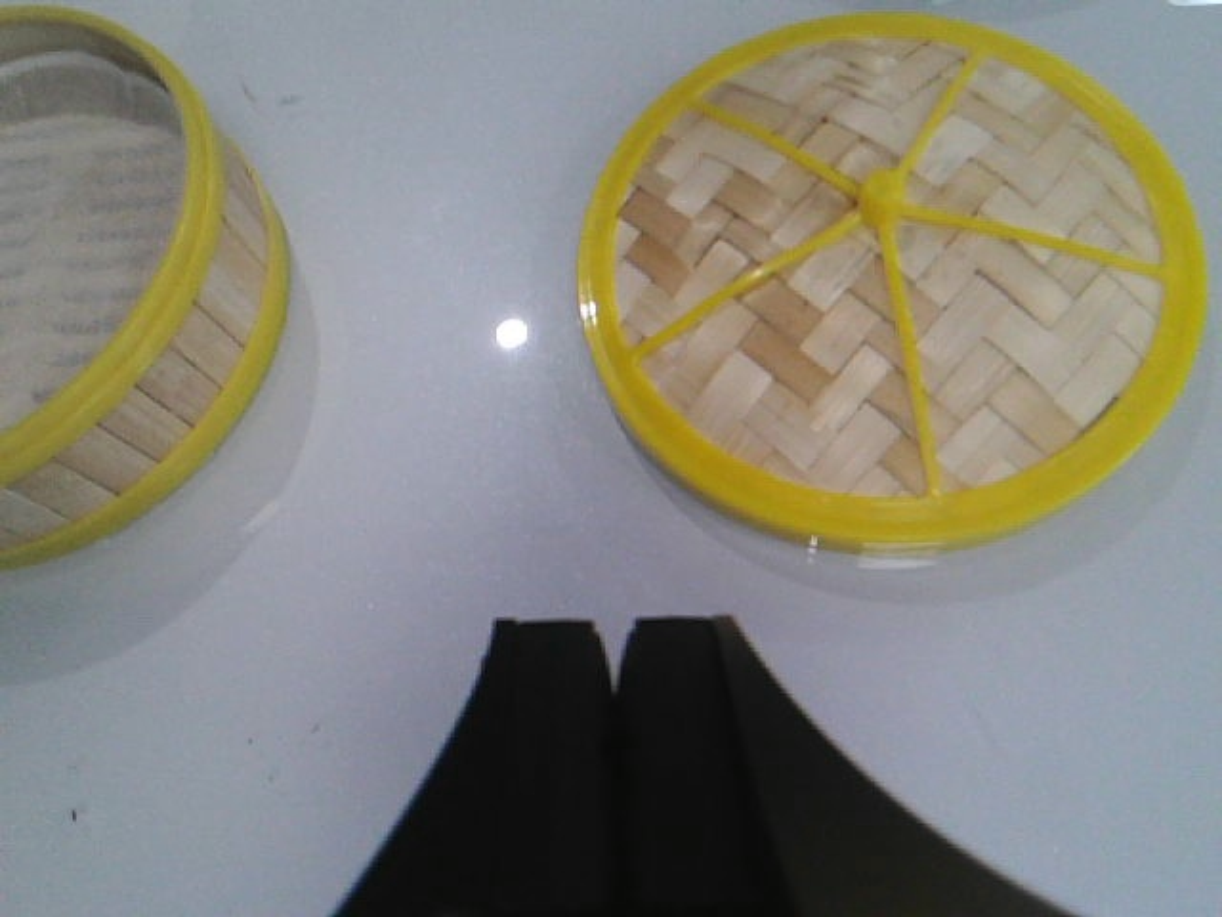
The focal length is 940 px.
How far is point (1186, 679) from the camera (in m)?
0.29
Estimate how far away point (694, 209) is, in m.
0.35
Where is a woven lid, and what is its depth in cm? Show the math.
Location: (892, 262)
Endpoints: (600, 186), (1182, 380)
Size in pixels = √((1182 − 600)² + (380 − 186)²) = 613 px
True size ≈ 21.8 cm
Depth = focal length × true size / size in pixels = 940 × 21.8 / 613 = 33.4 cm
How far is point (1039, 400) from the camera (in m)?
0.31
